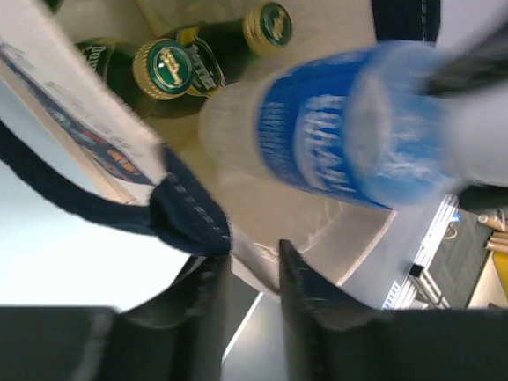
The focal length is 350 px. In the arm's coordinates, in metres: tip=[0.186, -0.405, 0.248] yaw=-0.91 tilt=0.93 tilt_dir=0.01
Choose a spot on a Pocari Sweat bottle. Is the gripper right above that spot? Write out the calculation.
Pocari Sweat bottle: pixel (341, 128)
Where the gripper would land: (106, 189)
Gap right in the picture ~ 0.006 m
Gap up in the picture ~ 0.049 m
Picture right, in the arm's axes = (cos(yaw), sin(yaw)) = (cos(-0.91), sin(-0.91)) = (0.614, -0.790)
Picture up, in the arm's axes = (-sin(yaw), cos(yaw)) = (0.790, 0.614)
Move = gap right * picture right + gap up * picture up = 0.006 * (0.614, -0.790) + 0.049 * (0.790, 0.614) = (0.042, 0.025) m
Goal = tip + move = (0.186, -0.405) + (0.042, 0.025) = (0.228, -0.380) m
Length of the move = sqrt(0.042**2 + 0.025**2) = 0.049 m
Lined up (within 0.02 m)? 0.049 >= 0.02, so no
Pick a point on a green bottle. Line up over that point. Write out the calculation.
Green bottle: pixel (151, 73)
Where the gripper would land: (106, 189)
Gap right in the picture ~ -0.019 m (measured parallel to the ground, though from here the point appears right of the landing spot)
Gap up in the picture ~ 0.076 m
Picture right, in the arm's axes = (cos(yaw), sin(yaw)) = (cos(-0.91), sin(-0.91)) = (0.614, -0.790)
Picture up, in the arm's axes = (-sin(yaw), cos(yaw)) = (0.790, 0.614)
Move = gap right * picture right + gap up * picture up = -0.019 * (0.614, -0.790) + 0.076 * (0.790, 0.614) = (0.048, 0.062) m
Goal = tip + move = (0.186, -0.405) + (0.048, 0.062) = (0.234, -0.343) m
Length of the move = sqrt(0.048**2 + 0.062**2) = 0.078 m
Already lined up (within 0.02 m)? 0.078 >= 0.02, so no
